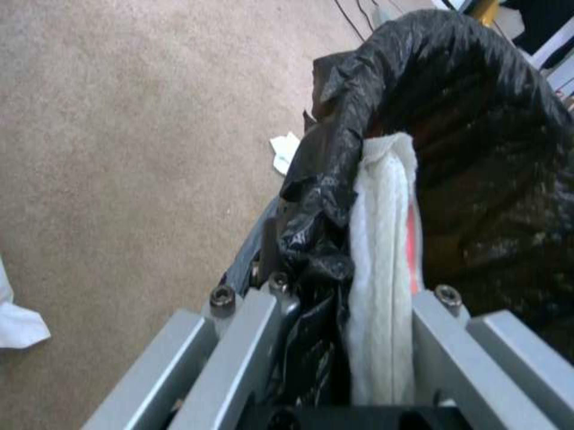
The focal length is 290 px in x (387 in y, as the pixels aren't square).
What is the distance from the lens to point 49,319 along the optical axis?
0.357 metres

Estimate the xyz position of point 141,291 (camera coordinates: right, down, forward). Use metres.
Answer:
(-0.219, 0.085, 0.427)

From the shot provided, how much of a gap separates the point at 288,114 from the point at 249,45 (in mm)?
206

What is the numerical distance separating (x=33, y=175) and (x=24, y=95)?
0.379ft

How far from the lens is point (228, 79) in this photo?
2.421ft

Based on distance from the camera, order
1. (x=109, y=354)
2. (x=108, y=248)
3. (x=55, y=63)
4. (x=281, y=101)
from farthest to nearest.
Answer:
1. (x=281, y=101)
2. (x=55, y=63)
3. (x=108, y=248)
4. (x=109, y=354)

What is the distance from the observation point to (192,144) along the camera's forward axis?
591mm

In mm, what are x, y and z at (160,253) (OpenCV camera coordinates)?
(-207, 47, 465)

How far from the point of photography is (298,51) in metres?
0.999

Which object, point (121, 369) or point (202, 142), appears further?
point (202, 142)

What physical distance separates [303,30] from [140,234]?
2.886 feet

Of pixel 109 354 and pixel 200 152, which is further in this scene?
pixel 200 152

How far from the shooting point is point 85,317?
0.378 metres

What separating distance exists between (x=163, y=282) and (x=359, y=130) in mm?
411

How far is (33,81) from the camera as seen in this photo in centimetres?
46.8

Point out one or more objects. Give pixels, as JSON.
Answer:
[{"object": "crumpled white tissue", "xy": [286, 152]}]

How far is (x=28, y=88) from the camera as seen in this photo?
46.0 cm

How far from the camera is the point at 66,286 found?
1.246ft
